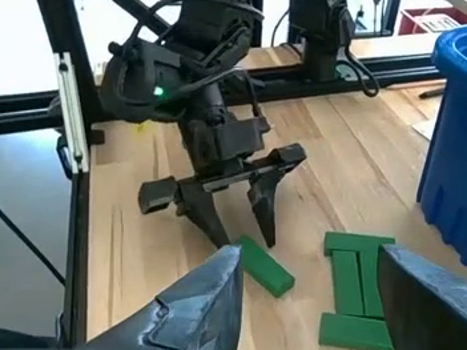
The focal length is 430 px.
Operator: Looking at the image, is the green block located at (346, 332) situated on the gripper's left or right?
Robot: Right.
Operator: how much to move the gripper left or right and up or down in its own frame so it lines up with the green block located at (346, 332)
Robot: Right by 54 mm, down by 195 mm.
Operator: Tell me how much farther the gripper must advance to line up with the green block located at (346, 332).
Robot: 212 mm.
